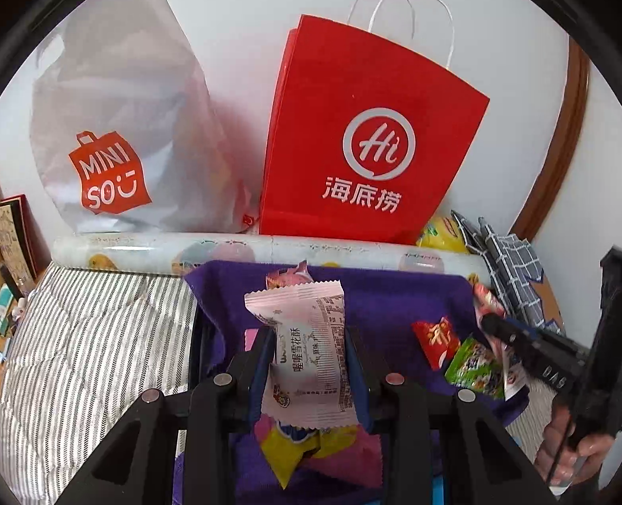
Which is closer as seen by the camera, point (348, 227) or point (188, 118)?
point (188, 118)

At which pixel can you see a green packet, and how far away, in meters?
[475, 368], 0.184 meters

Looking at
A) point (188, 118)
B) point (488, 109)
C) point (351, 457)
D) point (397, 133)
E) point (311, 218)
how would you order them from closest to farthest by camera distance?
point (351, 457) → point (188, 118) → point (397, 133) → point (311, 218) → point (488, 109)

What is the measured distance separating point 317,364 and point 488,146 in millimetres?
538

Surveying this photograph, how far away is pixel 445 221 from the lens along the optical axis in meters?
0.40

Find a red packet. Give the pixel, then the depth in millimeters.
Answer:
(435,339), 214 millimeters

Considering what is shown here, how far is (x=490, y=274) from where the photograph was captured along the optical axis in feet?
1.10

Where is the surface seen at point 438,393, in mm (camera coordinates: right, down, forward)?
(45, 48, 66)

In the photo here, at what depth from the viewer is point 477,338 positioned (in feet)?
0.77

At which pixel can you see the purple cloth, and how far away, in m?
[391,297], 0.268 m

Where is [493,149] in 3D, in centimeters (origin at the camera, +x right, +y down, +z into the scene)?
(38.9, -23.0, 38.0)

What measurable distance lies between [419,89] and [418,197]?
0.448 ft

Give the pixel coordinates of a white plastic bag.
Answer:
[121,126]

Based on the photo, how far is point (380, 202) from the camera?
0.28 m

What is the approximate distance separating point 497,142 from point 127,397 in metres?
0.69

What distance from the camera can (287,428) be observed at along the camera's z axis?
0.10 metres

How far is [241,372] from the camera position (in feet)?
0.26

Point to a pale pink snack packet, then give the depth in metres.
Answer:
[308, 353], 0.104 metres

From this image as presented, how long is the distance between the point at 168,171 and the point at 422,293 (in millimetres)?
310

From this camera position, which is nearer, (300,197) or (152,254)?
(152,254)

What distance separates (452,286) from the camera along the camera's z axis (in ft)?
0.95

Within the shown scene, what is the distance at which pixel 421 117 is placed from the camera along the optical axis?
0.21 meters
